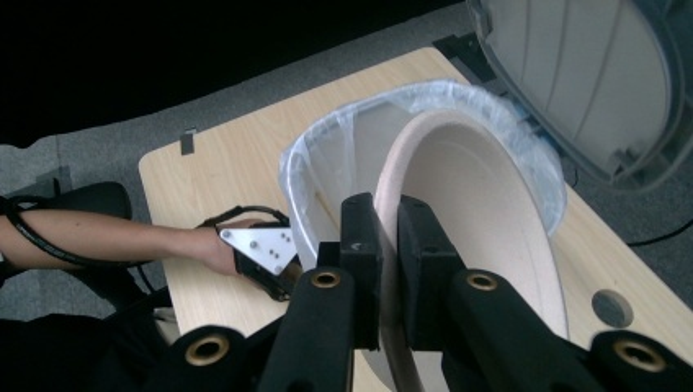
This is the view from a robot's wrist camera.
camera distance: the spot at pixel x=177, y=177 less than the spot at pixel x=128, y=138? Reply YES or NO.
YES

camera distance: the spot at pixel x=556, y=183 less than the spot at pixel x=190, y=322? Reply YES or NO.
YES

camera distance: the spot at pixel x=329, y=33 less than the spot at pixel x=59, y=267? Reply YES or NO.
NO

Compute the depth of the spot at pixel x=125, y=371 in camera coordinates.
approx. 46.5 cm

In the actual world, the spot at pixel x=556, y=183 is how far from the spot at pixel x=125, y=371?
approx. 54.9 cm

